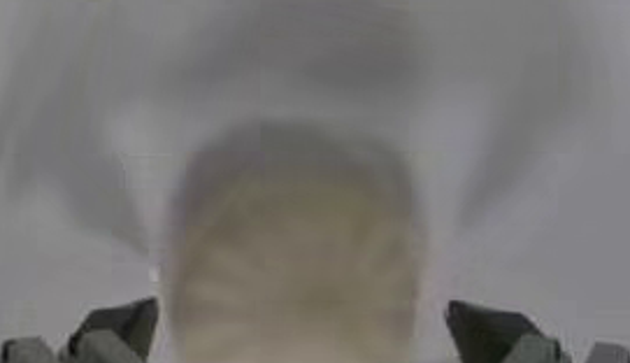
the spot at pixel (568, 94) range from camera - 0.263 m
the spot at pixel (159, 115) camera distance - 0.238 m
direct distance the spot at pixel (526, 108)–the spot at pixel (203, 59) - 0.111 m
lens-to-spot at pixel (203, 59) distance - 0.238 m
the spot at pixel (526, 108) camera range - 0.262 m
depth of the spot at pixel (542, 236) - 0.270 m
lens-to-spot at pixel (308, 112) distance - 0.250 m
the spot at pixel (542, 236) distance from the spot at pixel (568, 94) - 0.050 m
